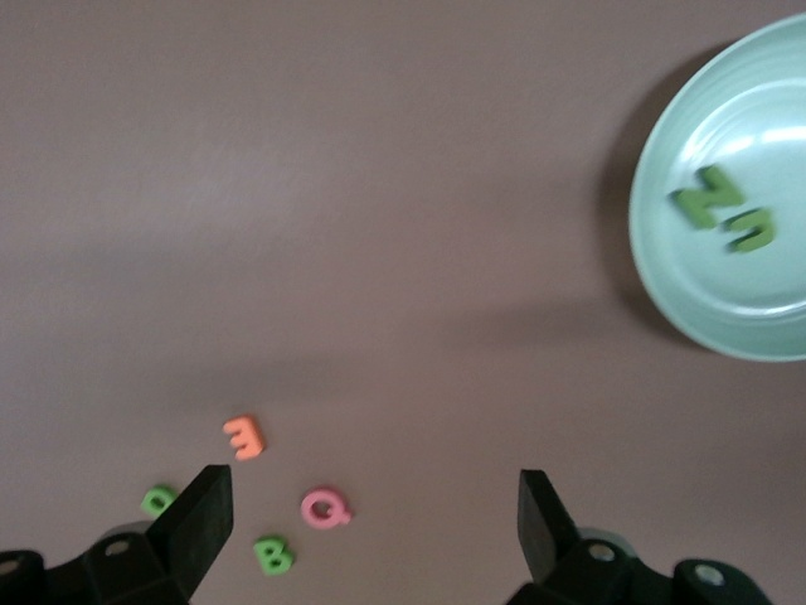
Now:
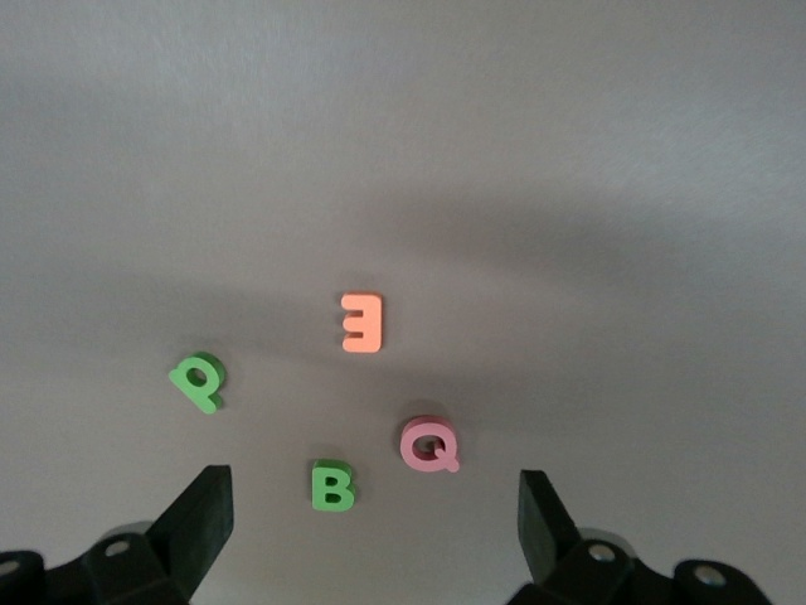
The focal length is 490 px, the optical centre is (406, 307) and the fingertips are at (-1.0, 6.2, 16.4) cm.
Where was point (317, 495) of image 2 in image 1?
[262, 565]
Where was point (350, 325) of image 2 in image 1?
[236, 441]
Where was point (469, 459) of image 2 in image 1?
[357, 510]
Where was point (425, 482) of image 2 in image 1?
[329, 536]
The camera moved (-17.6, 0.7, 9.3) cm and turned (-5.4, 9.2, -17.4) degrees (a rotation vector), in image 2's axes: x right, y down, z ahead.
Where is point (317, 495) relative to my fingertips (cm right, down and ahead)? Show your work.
Match in image 1: (262, 565)
Lens distortion: small
Without the rotation = (262, 565) rotated by (5.4, -9.2, 17.4) degrees = (112, 458)
Parallax in x = 112 - 317 = -205 px
Pixels from centre = 112 - 406 = -294 px
Depth = (focal length * move right - pixels from centre * move ahead) / parallax = (490 * (-17.6) - (-294) * 9.3) / (-205) = (-8624 - (-2734.2)) / (-205) = -5889.8 / (-205) = 28.7 cm
Right of the camera = (x - centre x) * depth / focal length = (317 - 406) * 28.7 / 490 = -5.2 cm
Down from the camera = (y - centre y) * depth / focal length = (495 - 307) * 28.7 / 490 = 11.0 cm
From the fingertips = (right, down, depth) - fingertips = (-5.2, 11.0, 28.7) - (-1.0, 6.2, 16.4) = (-4.2, 4.8, 12.3) cm
Would the fingertips close on that exact spot? no
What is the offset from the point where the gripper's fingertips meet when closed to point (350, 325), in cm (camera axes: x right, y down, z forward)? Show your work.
Match in image 1: (236, 441)
Lens distortion: small
Without the rotation = (236, 441) rotated by (5.4, -9.2, 17.4) degrees = (118, 329)
Parallax in x = 118 - 350 = -232 px
Pixels from centre = 118 - 406 = -288 px
Depth = (focal length * move right - pixels from centre * move ahead) / parallax = (490 * (-17.6) - (-288) * 9.3) / (-232) = (-8624 - (-2678.4)) / (-232) = -5945.6 / (-232) = 25.6 cm
Right of the camera = (x - centre x) * depth / focal length = (350 - 406) * 25.6 / 490 = -2.9 cm
Down from the camera = (y - centre y) * depth / focal length = (325 - 307) * 25.6 / 490 = 0.9 cm
From the fingertips = (right, down, depth) - fingertips = (-2.9, 0.9, 25.6) - (-1.0, 6.2, 16.4) = (-1.9, -5.3, 9.2) cm
Would the fingertips close on that exact spot? no
